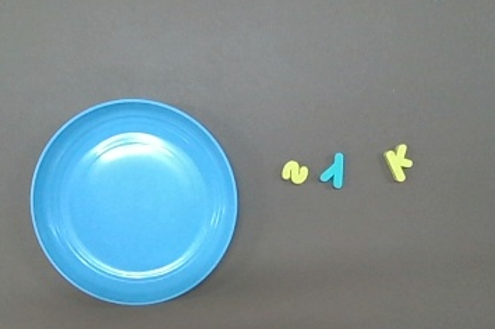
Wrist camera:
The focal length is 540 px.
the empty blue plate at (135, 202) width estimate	197 mm
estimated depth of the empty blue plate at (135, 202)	534 mm
